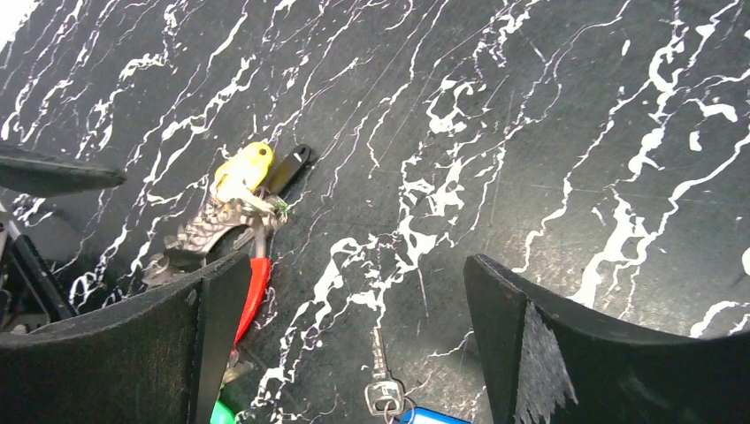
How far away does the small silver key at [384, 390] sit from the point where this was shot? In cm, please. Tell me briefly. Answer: Maybe 23.7 cm.
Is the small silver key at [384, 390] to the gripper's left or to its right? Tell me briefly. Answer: Looks like right.
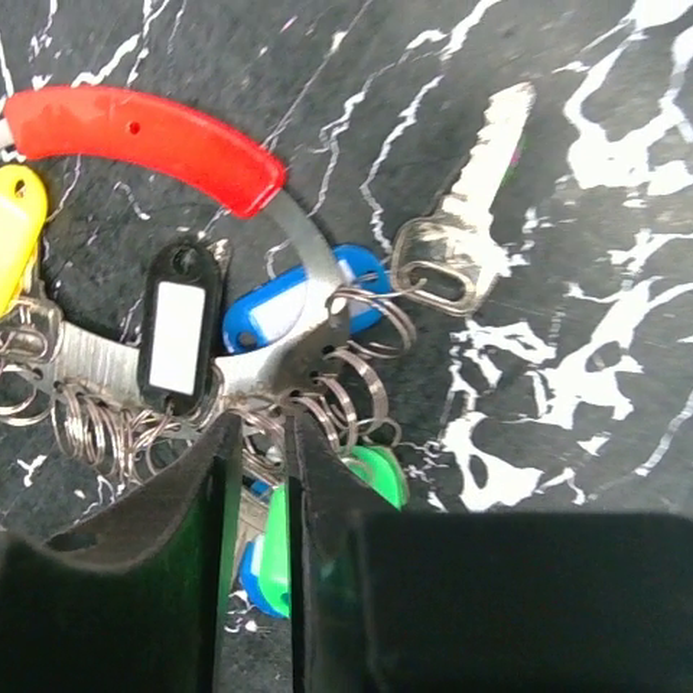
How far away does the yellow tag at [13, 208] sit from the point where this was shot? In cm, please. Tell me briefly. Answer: Maybe 17.6 cm.
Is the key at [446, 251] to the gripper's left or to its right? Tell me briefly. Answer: Looks like right.
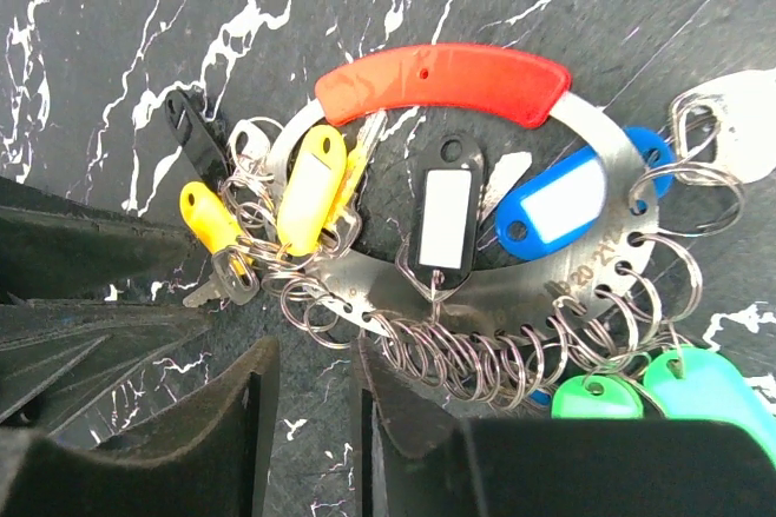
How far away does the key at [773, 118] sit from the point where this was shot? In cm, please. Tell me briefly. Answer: Maybe 11.5 cm.
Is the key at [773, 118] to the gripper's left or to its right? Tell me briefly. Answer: Looks like right.
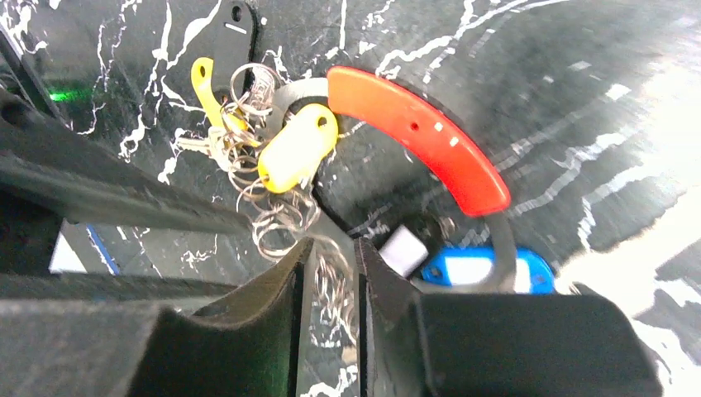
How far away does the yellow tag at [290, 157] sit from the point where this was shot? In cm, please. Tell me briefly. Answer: Maybe 15.6 cm.
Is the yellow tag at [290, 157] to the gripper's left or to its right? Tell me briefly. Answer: Looks like left.
